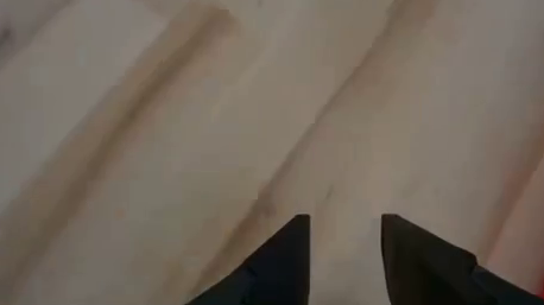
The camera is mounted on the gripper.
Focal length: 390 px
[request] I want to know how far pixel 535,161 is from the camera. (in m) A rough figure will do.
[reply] 0.24 m.
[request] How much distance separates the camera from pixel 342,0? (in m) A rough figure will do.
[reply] 0.23 m.
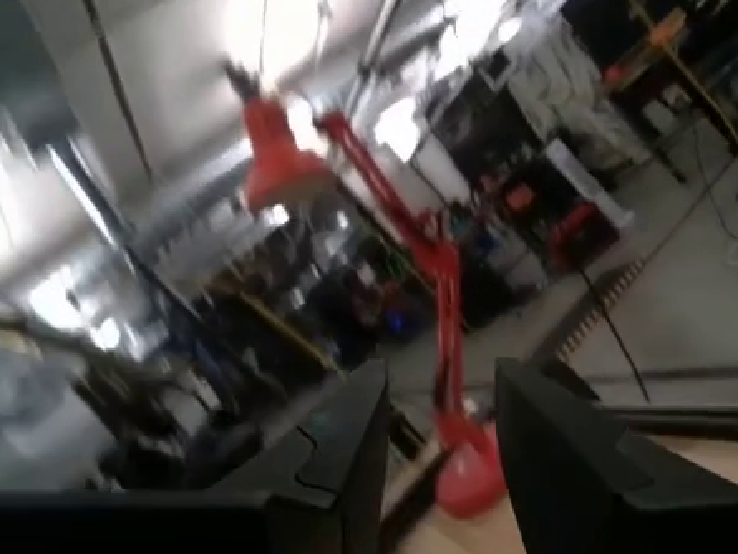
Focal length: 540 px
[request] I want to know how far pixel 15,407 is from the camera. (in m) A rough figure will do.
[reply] 2.72 m.
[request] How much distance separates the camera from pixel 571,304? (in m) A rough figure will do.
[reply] 2.71 m.
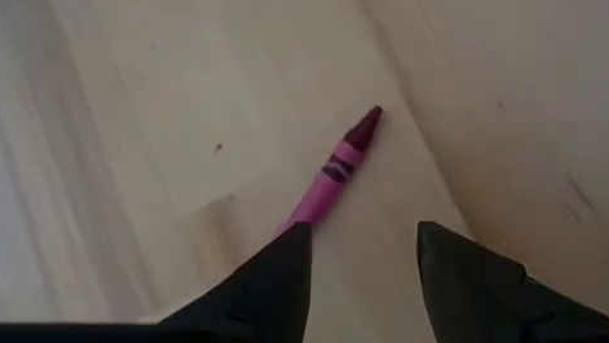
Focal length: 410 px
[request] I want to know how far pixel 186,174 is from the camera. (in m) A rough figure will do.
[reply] 0.16 m.
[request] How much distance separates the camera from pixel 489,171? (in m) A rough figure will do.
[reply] 0.12 m.
